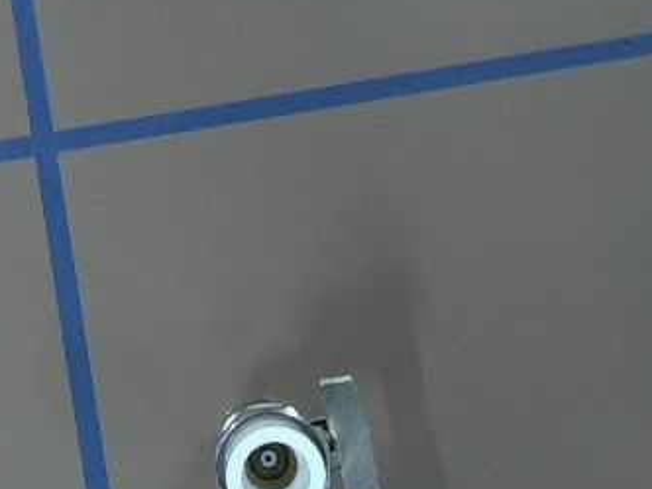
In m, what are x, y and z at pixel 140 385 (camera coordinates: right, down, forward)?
(-0.080, 0.061, 0.388)

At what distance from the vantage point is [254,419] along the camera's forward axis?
1.115 ft

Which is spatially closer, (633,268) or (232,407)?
(232,407)

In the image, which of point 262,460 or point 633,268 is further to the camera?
point 633,268

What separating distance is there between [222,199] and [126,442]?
113 mm

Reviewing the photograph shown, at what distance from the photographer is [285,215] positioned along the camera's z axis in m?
0.400

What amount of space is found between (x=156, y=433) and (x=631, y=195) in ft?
0.766

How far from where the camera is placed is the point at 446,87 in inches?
16.24

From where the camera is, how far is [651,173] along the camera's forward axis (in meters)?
0.421

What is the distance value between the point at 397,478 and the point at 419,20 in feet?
0.661

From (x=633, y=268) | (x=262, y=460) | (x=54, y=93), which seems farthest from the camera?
(x=633, y=268)

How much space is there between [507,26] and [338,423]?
19.1 cm

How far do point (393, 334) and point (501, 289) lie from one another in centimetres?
5.2

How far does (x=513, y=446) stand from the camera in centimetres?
40.6

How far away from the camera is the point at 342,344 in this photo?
399 millimetres

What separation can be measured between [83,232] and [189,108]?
0.072 m

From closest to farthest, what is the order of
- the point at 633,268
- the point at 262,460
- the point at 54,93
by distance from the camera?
the point at 262,460, the point at 54,93, the point at 633,268

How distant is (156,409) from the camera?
1.274 feet

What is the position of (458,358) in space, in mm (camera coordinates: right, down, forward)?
(57, 49, 405)

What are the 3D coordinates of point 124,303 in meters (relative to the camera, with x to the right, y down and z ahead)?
(-0.087, 0.026, 0.389)

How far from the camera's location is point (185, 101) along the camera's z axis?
0.398 metres

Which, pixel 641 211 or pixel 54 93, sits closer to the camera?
pixel 54 93

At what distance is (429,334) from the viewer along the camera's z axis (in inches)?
15.92
